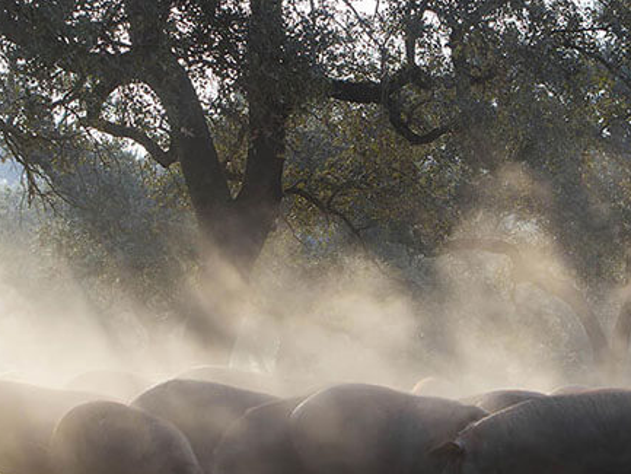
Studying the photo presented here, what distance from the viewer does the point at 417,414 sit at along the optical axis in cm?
1274

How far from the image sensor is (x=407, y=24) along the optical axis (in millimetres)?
16793

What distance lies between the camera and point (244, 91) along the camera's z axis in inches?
649

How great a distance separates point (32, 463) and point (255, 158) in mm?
7728

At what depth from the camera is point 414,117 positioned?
20.2 meters

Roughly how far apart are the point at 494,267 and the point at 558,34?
24416 millimetres

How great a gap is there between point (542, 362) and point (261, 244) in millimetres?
34851

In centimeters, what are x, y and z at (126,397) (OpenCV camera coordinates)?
(-301, 254, 1834)

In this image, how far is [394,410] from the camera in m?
12.8

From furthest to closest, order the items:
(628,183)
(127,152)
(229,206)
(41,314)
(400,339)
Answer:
(41,314) → (400,339) → (127,152) → (628,183) → (229,206)

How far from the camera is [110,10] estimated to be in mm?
14994

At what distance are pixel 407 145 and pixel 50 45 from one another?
390 inches

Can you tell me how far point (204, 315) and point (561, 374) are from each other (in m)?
34.6

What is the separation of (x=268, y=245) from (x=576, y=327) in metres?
29.6

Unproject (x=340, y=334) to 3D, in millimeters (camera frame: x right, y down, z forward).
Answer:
(906, 3580, 42486)

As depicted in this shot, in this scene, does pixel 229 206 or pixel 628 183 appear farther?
pixel 628 183

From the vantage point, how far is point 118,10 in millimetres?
15065

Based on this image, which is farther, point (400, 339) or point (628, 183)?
point (400, 339)

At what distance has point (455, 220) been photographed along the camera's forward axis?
25402 mm

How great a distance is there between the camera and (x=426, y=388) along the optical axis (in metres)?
17.9

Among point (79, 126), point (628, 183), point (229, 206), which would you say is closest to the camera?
point (79, 126)

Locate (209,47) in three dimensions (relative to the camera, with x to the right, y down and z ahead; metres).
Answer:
(-1.43, -2.55, 15.59)

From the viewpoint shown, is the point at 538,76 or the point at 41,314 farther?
the point at 41,314
